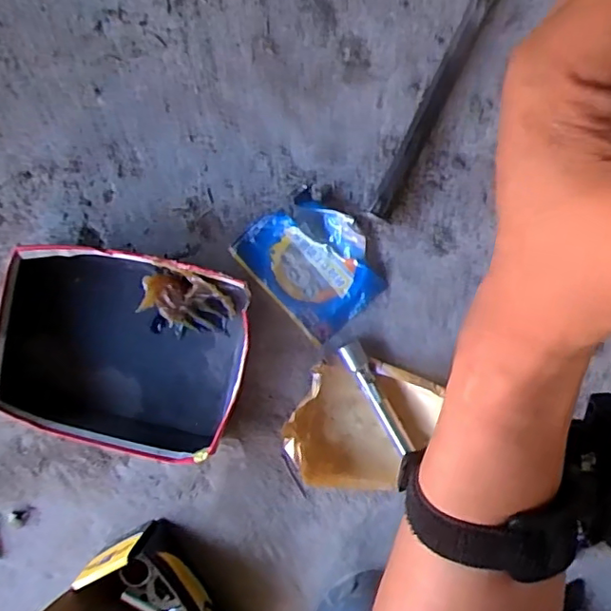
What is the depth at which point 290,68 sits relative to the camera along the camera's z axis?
489 mm

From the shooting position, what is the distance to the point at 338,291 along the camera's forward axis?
507 millimetres

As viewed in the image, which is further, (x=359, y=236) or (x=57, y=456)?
(x=57, y=456)

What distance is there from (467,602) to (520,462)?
0.237 feet

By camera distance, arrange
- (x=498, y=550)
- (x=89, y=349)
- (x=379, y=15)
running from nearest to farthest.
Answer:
(x=498, y=550) → (x=379, y=15) → (x=89, y=349)

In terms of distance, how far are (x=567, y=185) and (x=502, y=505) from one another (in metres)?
0.13

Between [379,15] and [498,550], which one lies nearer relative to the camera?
[498,550]

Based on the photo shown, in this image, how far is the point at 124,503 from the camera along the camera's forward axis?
1.819 feet

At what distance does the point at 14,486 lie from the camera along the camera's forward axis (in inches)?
21.70

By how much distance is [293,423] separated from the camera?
508 millimetres

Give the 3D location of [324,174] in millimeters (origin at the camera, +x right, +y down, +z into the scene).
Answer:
(17, -115, 501)

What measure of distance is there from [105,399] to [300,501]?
0.677 feet

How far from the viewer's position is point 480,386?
0.21 meters

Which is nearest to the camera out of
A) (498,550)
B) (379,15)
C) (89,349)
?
(498,550)

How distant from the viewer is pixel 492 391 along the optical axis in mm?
200

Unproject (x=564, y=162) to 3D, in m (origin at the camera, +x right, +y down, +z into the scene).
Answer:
(0.070, -0.039, 0.153)

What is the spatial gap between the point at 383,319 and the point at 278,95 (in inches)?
8.49

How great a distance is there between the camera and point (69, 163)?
20.40 inches

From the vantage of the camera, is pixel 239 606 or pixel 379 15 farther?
pixel 239 606

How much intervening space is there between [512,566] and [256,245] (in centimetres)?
34.5

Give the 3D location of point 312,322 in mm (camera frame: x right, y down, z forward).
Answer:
(6, 15, 516)

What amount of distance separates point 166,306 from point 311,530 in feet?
0.83

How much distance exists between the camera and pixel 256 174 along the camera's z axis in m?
0.50
